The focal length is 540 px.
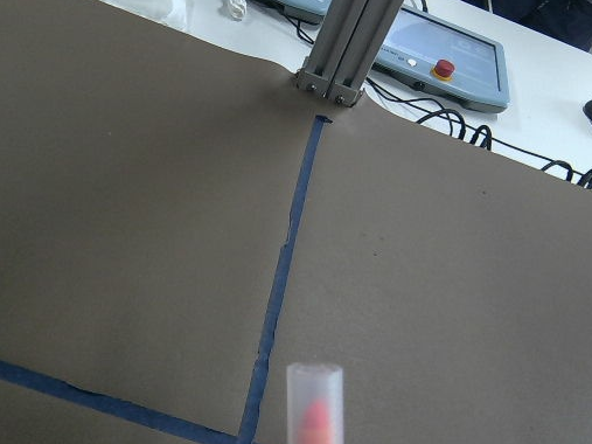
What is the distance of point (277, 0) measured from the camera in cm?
86.8

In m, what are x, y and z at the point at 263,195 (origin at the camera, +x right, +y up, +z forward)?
(-0.028, 0.022, 0.461)

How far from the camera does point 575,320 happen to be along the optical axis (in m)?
0.486

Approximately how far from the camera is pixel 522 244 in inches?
20.93

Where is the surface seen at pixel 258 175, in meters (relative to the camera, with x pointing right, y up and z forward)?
(-0.033, 0.041, 0.475)

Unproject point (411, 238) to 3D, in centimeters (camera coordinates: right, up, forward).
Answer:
(10.2, -1.5, 48.6)

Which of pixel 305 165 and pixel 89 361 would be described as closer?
pixel 89 361

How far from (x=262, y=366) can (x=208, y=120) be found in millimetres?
243

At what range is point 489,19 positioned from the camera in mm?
1167

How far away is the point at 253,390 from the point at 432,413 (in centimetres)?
12.7

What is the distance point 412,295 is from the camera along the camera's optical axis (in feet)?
1.457

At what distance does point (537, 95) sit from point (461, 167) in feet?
1.728

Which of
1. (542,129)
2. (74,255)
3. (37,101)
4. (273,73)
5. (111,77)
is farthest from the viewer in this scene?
(542,129)

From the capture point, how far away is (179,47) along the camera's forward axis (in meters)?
0.560

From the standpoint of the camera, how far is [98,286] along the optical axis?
14.05 inches

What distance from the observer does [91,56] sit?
1.657 ft

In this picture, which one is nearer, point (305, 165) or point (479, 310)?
point (479, 310)

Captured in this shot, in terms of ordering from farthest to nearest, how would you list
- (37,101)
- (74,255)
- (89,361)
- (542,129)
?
(542,129) > (37,101) > (74,255) > (89,361)

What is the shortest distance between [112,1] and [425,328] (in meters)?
0.629

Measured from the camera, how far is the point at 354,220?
1.566ft

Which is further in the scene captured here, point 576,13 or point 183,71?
point 576,13

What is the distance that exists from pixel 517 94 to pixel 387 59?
0.291 metres

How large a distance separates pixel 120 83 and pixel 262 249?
8.39 inches
